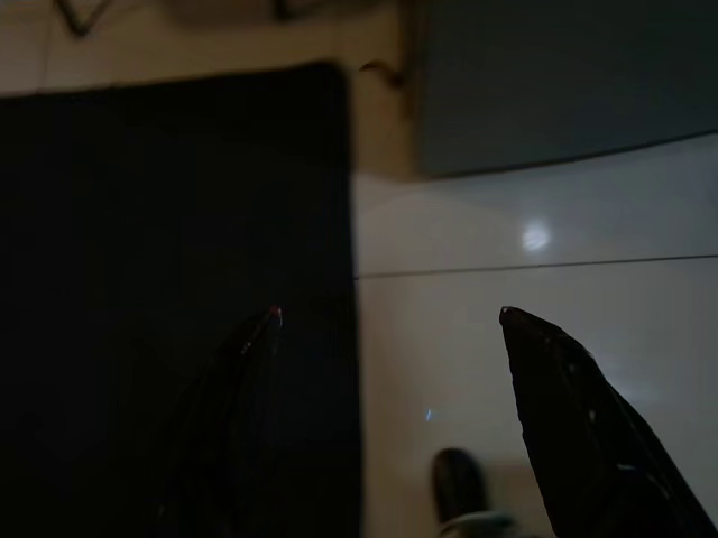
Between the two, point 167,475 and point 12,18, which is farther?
point 12,18

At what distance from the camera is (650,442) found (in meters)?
0.069

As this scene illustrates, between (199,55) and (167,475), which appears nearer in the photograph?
(167,475)

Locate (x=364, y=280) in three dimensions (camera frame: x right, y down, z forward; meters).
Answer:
(0.001, 0.014, 0.706)

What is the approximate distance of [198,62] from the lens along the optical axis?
33.33 inches

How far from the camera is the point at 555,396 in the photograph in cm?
8.3

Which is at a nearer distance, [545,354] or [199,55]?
[545,354]

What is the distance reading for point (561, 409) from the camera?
81mm

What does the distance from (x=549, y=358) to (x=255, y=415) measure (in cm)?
5.8

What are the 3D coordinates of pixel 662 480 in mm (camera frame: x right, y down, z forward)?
(43, 30, 64)

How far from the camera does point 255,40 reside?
852 millimetres

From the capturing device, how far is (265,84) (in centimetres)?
82.7

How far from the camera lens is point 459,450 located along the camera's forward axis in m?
0.601

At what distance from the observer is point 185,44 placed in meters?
0.856

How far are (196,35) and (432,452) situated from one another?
2.803ft

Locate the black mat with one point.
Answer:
(168,223)

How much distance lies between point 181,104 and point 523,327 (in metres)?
0.882

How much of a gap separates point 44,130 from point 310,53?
525mm
